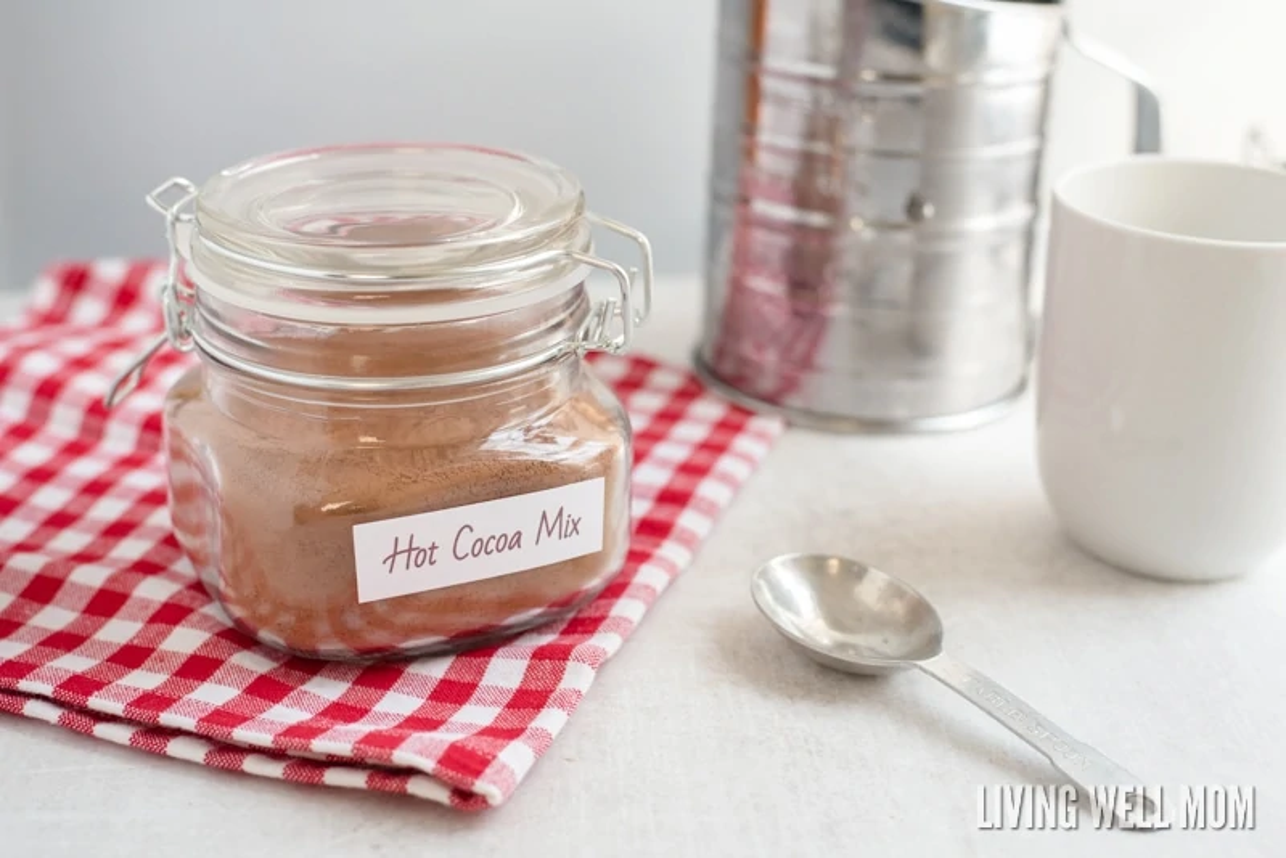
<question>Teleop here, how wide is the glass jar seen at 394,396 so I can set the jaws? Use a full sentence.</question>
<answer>The true width of the glass jar seen at 394,396 is 4.4 inches.</answer>
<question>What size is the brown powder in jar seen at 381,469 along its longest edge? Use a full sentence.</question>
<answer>Measured end to end, the brown powder in jar seen at 381,469 is approximately 3.9 inches.</answer>
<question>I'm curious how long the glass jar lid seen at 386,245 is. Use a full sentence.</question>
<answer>The span of the glass jar lid seen at 386,245 along its longest direction is 4.1 inches.</answer>
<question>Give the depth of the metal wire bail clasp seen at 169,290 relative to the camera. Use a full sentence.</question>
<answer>Judging by eye, the metal wire bail clasp seen at 169,290 is 19.0 inches from the camera.</answer>
